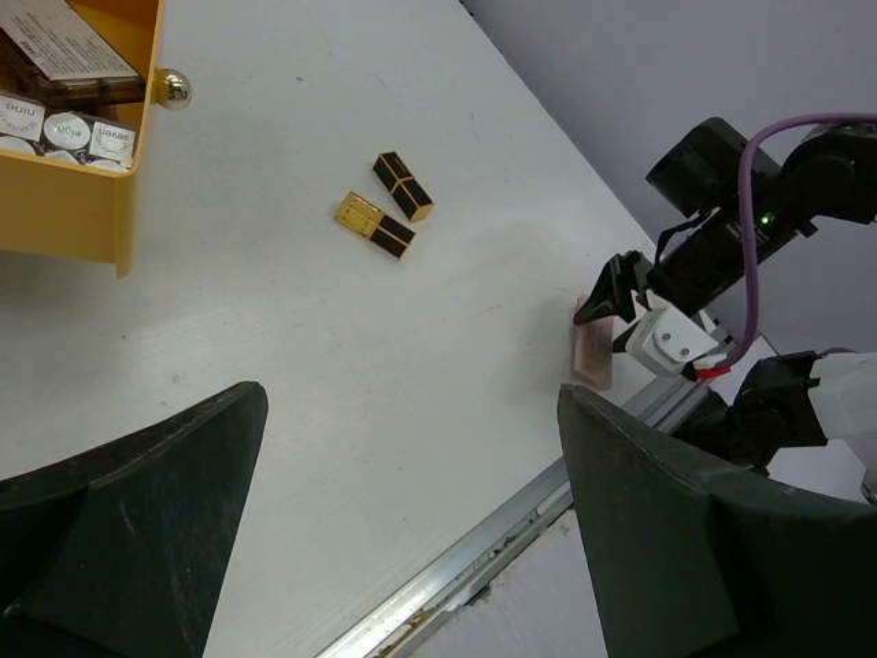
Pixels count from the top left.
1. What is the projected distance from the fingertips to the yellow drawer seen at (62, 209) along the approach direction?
11.2 centimeters
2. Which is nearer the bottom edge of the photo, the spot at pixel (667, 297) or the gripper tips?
the gripper tips
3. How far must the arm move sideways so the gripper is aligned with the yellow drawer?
16.0 centimeters to the left
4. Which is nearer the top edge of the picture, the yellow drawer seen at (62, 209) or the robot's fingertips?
the yellow drawer seen at (62, 209)
